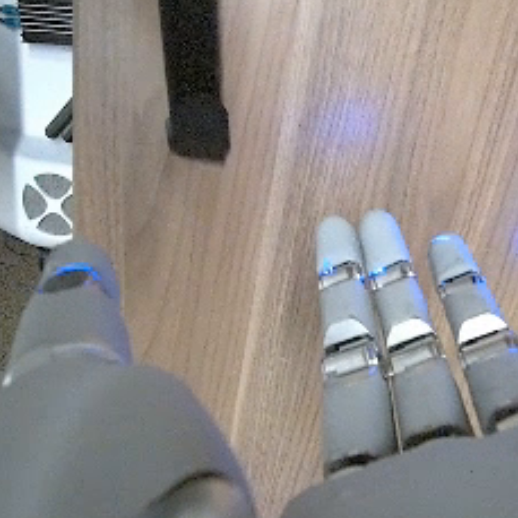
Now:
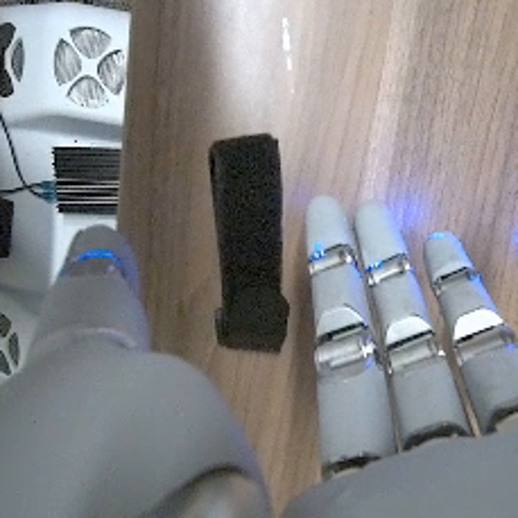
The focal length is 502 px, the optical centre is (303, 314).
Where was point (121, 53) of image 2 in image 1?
out of view
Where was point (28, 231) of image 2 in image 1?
out of view
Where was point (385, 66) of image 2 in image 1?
out of view
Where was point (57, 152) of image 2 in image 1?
out of view
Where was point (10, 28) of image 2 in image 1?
out of view
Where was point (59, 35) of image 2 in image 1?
out of view
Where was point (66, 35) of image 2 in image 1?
out of view
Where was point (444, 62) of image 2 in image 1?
out of view
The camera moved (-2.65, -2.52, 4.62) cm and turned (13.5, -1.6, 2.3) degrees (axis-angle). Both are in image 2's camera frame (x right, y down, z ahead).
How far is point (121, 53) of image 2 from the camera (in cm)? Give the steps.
Same point in image 1: out of view, so can't triangulate
Estimated depth ≈ 66.3 cm
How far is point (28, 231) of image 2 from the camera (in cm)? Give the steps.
Same point in image 1: out of view, so can't triangulate
Estimated depth ≈ 77.7 cm
